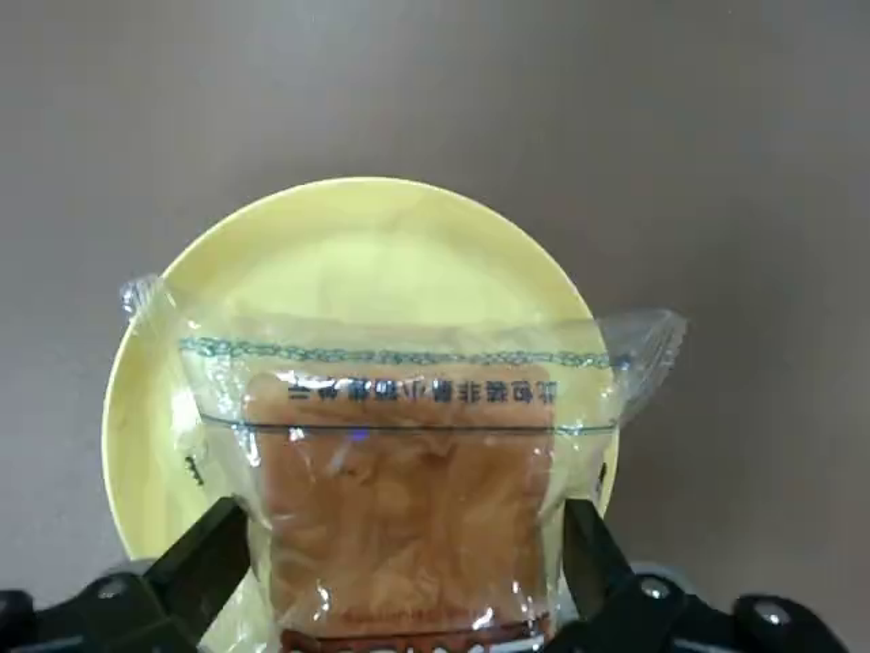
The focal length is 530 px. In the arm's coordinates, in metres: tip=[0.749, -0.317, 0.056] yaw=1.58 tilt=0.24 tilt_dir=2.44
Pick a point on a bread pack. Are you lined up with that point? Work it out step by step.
Bread pack: at (403, 448)
Spot straight below the gripper: (409, 505)
Error right in the image ≈ -0.004 m
Error up in the image ≈ 0.021 m
Image right, in the arm's axes = (cos(yaw), sin(yaw)) = (cos(1.58), sin(1.58)) = (-0.009, 1.000)
Image up, in the arm's axes = (-sin(yaw), cos(yaw)) = (-1.000, -0.009)
Move = error right × image right + error up × image up = -0.004 × (-0.009, 1.000) + 0.021 × (-1.000, -0.009) = (-0.021, -0.004) m
Target = tip + move = (0.749, -0.317) + (-0.021, -0.004) = (0.728, -0.321) m
Length of the move = √((-0.021)² + (-0.004)²) = 0.021 m
Lined up (within 0.02 m)? 0.021 ≥ 0.02, so no
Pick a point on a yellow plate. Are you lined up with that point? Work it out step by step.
Yellow plate: at (354, 245)
Spot straight below the gripper: (409, 505)
Error right in the image ≈ -0.017 m
Error up in the image ≈ 0.087 m
Image right, in the arm's axes = (cos(yaw), sin(yaw)) = (cos(1.58), sin(1.58)) = (-0.009, 1.000)
Image up, in the arm's axes = (-sin(yaw), cos(yaw)) = (-1.000, -0.009)
Move = error right × image right + error up × image up = -0.017 × (-0.009, 1.000) + 0.087 × (-1.000, -0.009) = (-0.087, -0.018) m
Target = tip + move = (0.749, -0.317) + (-0.087, -0.018) = (0.662, -0.335) m
Length of the move = √((-0.087)² + (-0.018)²) = 0.089 m
Lined up (within 0.02 m)? 0.089 ≥ 0.02, so no
